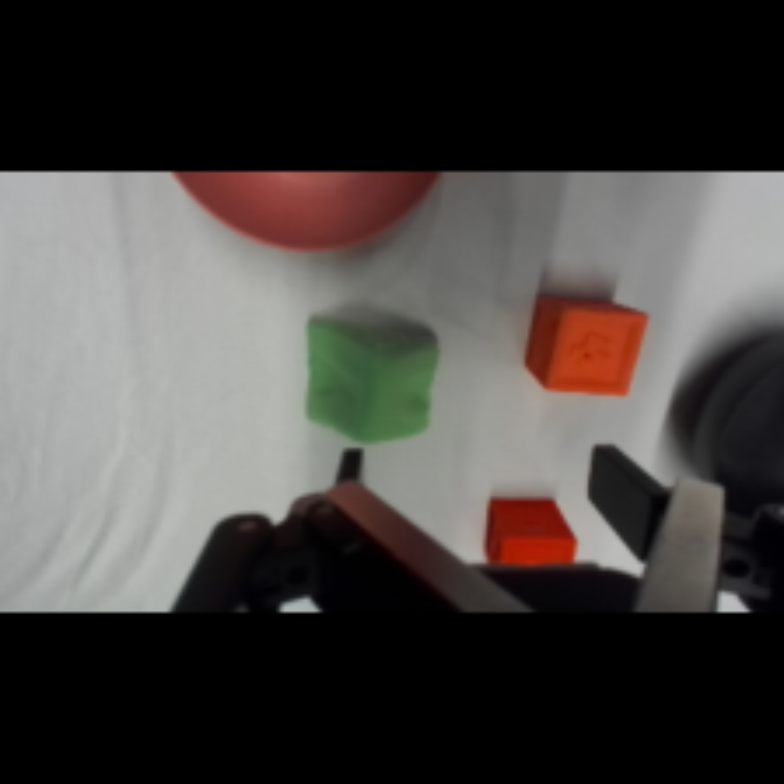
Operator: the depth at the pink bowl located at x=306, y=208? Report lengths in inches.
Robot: About 10.8 inches from the camera.
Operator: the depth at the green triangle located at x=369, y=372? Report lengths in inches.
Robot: About 11.0 inches from the camera.
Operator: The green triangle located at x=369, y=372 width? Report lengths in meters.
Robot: Something like 0.091 meters.
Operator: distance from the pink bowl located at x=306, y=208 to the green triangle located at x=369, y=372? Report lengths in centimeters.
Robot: Close to 11.5 centimeters.
